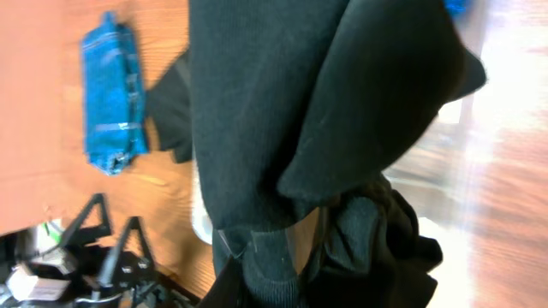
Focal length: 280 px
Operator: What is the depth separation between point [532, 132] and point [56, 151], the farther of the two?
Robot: 55.2 cm.
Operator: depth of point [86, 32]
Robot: 69.2 cm.
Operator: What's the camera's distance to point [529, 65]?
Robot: 27.5 cm.
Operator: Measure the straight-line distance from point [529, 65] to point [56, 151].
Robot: 106.4 cm.
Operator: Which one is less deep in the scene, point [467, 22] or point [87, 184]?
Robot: Point [467, 22].
